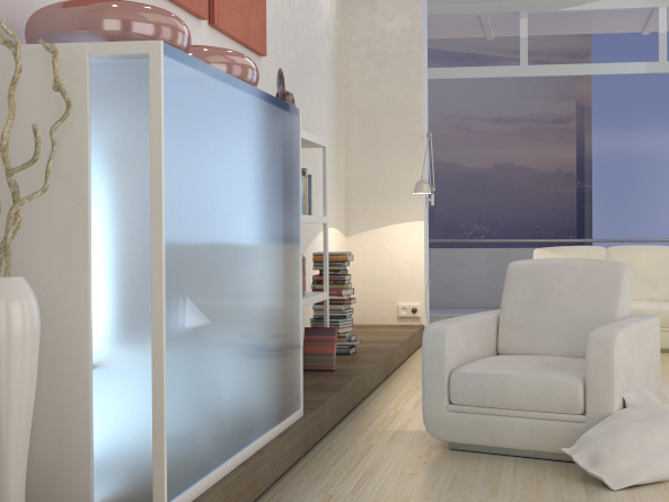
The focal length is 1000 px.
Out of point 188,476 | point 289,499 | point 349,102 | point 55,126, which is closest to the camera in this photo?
point 55,126

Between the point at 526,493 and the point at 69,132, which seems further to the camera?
the point at 526,493

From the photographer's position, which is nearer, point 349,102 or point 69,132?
point 69,132

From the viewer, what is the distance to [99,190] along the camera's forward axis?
2984 mm

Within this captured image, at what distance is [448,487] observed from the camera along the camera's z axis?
12.8ft

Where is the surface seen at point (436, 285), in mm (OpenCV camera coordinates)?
(1282, 441, 12552)

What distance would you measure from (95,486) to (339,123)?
605cm

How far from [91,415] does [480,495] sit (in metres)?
1.53

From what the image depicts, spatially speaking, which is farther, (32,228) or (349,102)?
(349,102)

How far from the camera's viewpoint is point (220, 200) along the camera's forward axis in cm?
345

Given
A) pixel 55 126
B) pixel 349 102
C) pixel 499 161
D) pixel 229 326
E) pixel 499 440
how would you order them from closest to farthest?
pixel 55 126
pixel 229 326
pixel 499 440
pixel 349 102
pixel 499 161

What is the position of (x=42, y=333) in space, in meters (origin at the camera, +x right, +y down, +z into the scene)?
(-0.85, 0.24, 3.02)

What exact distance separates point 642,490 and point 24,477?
2.26 meters

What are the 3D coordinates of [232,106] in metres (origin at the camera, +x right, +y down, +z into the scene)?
(-0.36, -0.51, 3.59)

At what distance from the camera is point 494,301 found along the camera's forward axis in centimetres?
1241

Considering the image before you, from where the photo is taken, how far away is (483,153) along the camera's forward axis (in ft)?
55.7

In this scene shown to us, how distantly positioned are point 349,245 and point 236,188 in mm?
5405

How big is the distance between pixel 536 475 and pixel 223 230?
1.65 m

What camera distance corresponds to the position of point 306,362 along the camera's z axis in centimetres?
605

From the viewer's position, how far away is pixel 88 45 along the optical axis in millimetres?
2975

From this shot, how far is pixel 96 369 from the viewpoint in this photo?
3.00 meters

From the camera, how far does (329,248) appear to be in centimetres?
836

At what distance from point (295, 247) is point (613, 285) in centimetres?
156
